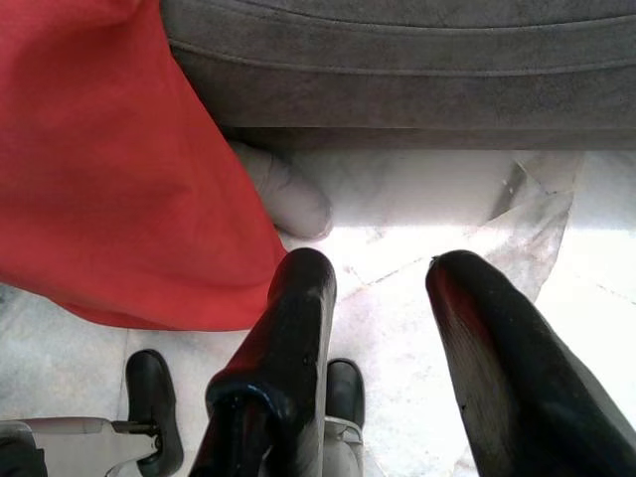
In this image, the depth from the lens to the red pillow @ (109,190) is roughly 22.5 centimetres.
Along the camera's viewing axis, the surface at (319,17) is 27.2 centimetres out.
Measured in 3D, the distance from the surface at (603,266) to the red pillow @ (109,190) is 67.6 centimetres.
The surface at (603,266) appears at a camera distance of 60.8 centimetres.
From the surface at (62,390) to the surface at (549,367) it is 77.0 centimetres.
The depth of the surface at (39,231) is 26.0 centimetres.
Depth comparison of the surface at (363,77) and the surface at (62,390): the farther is the surface at (62,390).
